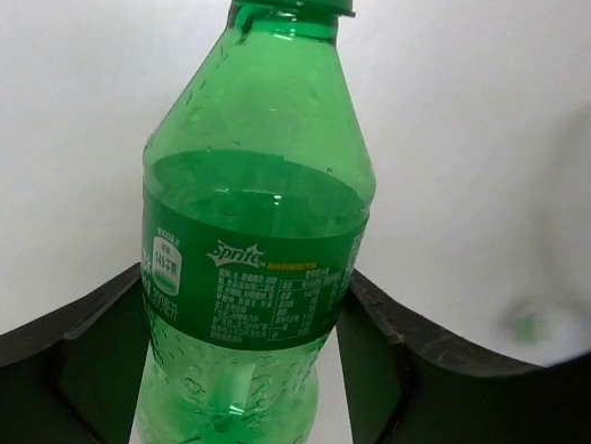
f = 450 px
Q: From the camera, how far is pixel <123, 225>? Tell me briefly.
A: Pixel <123, 225> sits 26.1 cm from the camera.
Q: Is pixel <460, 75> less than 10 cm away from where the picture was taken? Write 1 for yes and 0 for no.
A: 0
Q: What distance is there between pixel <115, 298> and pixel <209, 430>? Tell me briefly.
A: Straight-line distance, pixel <115, 298> to pixel <209, 430>: 5.4 cm.
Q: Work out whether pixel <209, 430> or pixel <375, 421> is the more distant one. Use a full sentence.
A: Looking at pixel <209, 430> and pixel <375, 421>, the one further back is pixel <209, 430>.
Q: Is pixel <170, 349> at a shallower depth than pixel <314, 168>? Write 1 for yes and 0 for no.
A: 0
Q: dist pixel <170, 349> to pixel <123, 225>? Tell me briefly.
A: The estimated distance from pixel <123, 225> to pixel <170, 349> is 16.1 cm.
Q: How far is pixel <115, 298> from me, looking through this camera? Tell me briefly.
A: Pixel <115, 298> is at a depth of 10.7 cm.
